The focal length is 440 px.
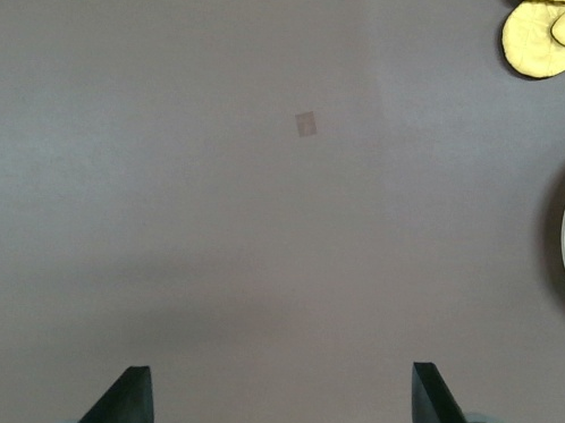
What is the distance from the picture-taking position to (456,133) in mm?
559

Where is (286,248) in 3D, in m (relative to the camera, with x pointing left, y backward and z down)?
(-0.006, -0.586, 0.049)

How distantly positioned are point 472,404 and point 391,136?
1.248 feet

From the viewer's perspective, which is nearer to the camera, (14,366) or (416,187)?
(416,187)

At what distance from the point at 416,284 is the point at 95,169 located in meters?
0.45

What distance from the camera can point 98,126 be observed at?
0.59 m

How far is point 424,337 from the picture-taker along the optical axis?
1.908 ft

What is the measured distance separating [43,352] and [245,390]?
28.3cm

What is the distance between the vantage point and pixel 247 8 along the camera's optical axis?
1.865 ft

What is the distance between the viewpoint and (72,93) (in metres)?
0.59

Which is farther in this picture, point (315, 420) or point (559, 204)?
point (315, 420)

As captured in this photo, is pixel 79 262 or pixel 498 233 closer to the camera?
pixel 498 233

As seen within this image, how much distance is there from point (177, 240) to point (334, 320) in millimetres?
235

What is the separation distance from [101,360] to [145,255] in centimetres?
15.9

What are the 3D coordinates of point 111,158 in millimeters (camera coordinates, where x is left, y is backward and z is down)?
(225, -597, -71)

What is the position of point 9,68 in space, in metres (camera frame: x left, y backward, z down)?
(0.359, -0.599, -0.189)

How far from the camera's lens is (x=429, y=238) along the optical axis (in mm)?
571

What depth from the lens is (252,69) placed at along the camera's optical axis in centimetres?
57.4

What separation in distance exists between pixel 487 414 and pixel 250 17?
62.0 cm

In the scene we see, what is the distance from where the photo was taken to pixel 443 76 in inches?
21.86

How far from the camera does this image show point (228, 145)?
58.3 cm
